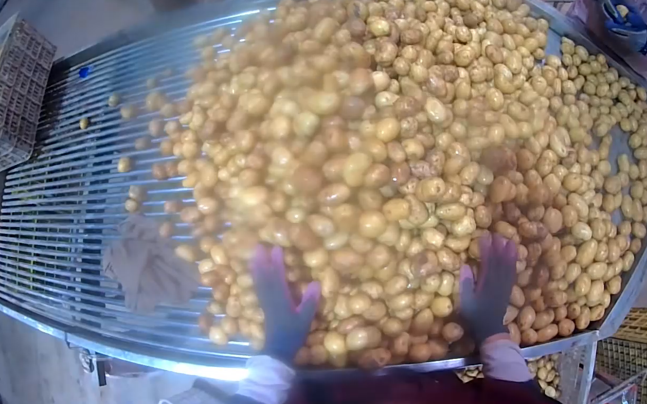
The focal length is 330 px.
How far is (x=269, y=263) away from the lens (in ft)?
1.596

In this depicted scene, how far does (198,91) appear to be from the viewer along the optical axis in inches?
29.06

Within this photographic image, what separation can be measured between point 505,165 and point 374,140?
9.98 inches

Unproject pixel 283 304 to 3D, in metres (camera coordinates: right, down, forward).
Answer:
(-0.060, 0.154, 0.469)

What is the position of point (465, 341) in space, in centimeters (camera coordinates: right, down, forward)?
(25.3, 25.9, 51.3)

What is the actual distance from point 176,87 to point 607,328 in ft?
3.755

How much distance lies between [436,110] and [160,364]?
0.734 metres

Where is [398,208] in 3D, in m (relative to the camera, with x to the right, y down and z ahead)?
(0.110, 0.010, 0.469)

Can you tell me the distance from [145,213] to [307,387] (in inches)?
20.52

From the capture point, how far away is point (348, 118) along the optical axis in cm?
50.4

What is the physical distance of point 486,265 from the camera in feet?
1.591

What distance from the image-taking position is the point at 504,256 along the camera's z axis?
0.486 meters

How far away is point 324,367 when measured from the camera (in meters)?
0.538

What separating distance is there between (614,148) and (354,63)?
0.710m

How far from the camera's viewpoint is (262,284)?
0.497 m

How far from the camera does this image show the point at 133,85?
784 mm

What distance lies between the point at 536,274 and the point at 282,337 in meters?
0.463

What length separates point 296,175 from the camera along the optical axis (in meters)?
0.478
